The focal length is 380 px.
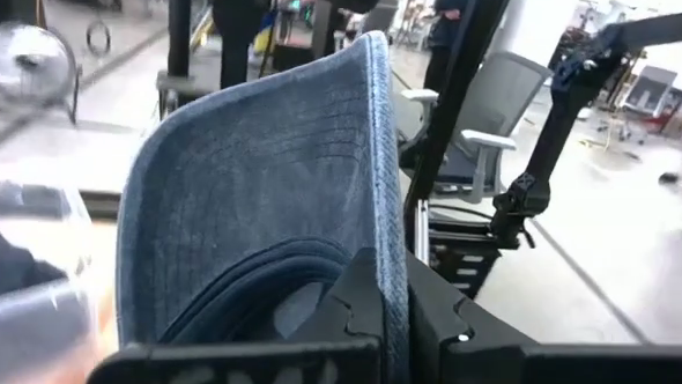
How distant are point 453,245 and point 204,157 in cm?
71.0

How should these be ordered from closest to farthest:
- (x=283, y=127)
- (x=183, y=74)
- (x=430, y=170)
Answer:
(x=283, y=127) < (x=430, y=170) < (x=183, y=74)

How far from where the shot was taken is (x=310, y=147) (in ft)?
0.528

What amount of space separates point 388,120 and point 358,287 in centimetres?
4.9

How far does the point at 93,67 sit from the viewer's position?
351.2cm

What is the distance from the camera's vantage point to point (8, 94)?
2.696 m

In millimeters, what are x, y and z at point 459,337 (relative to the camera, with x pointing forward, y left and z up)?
(59, -19, -23)

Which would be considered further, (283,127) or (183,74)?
(183,74)

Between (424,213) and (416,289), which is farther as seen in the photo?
(424,213)

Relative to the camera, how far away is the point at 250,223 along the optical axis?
0.170m

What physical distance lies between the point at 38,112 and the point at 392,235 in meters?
3.439

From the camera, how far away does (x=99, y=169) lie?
7.557 feet

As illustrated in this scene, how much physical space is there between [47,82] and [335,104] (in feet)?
11.065

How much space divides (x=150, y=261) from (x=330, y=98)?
0.106m

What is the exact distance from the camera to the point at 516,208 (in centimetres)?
82.5

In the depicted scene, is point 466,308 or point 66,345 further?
point 66,345

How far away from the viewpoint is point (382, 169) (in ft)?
0.318

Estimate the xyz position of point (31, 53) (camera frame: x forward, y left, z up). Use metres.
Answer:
(2.638, 2.104, 0.940)

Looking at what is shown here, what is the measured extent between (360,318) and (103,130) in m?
3.156

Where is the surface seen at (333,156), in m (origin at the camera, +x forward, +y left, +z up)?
(0.154, 0.003, 0.014)

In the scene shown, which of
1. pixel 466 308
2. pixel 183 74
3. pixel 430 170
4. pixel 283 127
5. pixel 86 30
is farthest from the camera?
pixel 86 30

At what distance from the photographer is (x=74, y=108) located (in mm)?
2855

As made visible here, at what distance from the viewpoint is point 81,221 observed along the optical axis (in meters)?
0.447
